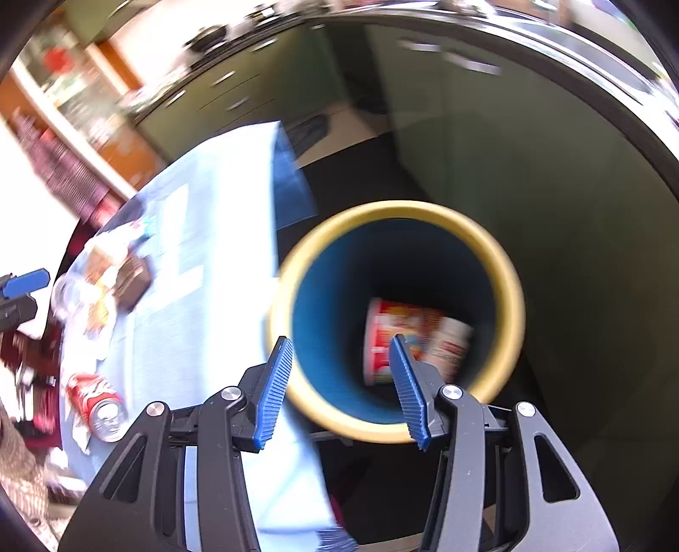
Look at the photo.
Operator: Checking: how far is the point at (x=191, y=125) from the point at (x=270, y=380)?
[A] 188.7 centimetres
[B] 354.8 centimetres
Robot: A
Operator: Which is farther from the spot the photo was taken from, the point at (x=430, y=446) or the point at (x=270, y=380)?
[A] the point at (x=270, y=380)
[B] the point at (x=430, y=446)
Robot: A
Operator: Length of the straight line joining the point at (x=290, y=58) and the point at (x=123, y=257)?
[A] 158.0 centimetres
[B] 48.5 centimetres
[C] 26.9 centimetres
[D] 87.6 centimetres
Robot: A
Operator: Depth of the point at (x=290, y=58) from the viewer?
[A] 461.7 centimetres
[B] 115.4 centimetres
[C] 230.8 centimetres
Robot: B
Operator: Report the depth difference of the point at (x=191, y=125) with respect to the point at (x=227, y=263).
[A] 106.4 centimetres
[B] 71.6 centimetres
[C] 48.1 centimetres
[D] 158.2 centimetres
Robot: A
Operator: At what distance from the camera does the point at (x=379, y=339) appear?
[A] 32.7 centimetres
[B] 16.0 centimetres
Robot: A
